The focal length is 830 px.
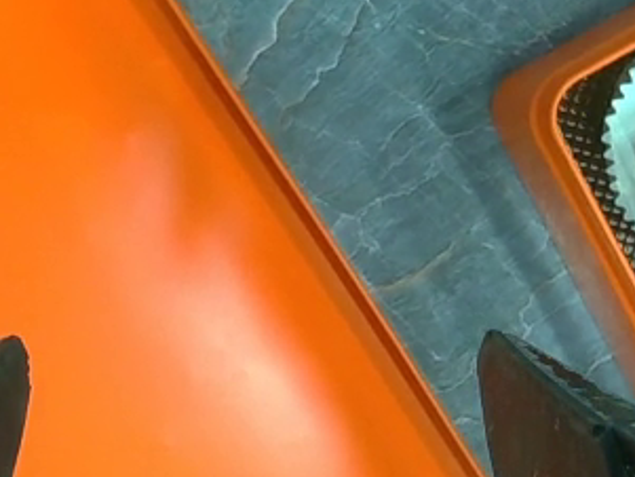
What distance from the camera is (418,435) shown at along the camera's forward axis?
1.004 ft

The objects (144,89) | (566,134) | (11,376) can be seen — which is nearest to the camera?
(11,376)

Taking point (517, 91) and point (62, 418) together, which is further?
point (62, 418)

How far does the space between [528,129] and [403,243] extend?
66mm

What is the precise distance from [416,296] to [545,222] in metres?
0.051

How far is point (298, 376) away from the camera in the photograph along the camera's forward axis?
0.301 m

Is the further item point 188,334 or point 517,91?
point 188,334

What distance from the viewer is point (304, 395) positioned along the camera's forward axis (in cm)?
30.2

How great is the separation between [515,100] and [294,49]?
0.247 ft

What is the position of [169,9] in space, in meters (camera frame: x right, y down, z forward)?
(-0.049, -0.076, 0.272)

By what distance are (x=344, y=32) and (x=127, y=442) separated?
16.7 cm

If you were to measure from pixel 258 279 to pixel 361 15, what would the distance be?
9.7cm

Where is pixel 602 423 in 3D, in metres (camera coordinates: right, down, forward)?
(0.034, 0.022, 0.102)

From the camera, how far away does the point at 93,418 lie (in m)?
0.302

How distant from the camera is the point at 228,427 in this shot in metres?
0.304

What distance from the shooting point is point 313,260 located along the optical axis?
294 millimetres

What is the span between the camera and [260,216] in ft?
0.953

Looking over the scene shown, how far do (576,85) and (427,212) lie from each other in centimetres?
6.8

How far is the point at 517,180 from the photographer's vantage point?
290 mm

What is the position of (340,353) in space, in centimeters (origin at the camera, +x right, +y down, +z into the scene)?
(0.8, 4.2, 30.0)

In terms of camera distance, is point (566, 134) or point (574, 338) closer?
point (566, 134)

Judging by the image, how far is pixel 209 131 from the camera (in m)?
0.285

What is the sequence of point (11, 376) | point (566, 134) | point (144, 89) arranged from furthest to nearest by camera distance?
1. point (144, 89)
2. point (566, 134)
3. point (11, 376)
